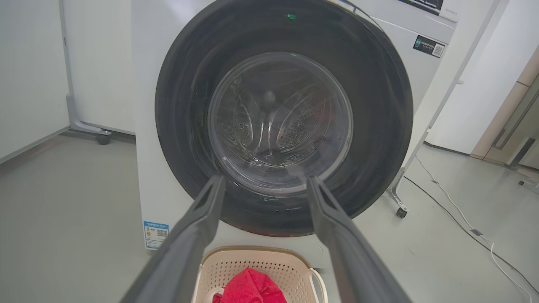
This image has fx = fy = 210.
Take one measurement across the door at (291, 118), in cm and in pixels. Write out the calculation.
Actual size ≈ 45.8 cm
Endpoints: (155, 118), (412, 118)
Apparent size = 412 − 155 = 257 px
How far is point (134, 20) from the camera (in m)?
0.338
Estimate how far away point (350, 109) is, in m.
0.381
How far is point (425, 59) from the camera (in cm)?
34.8
